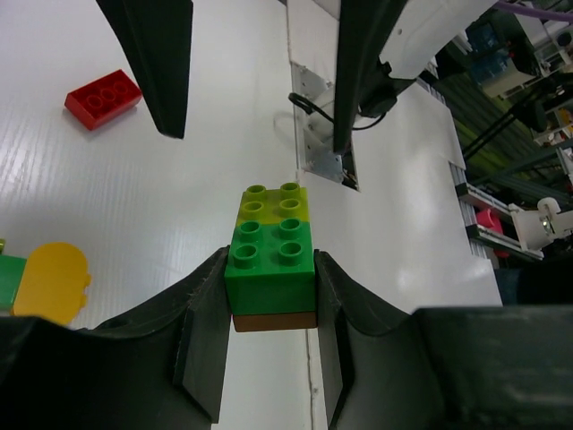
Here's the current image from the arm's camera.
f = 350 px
> checking depth order, the square green brick at x=269, y=273 or the small green brick at x=11, y=264 nearer the camera?
1) the small green brick
2) the square green brick
2) the square green brick
> To pick up the square green brick at x=269, y=273, how wide is it across?
1) 81 mm
2) 50 mm
3) 31 mm
3) 31 mm
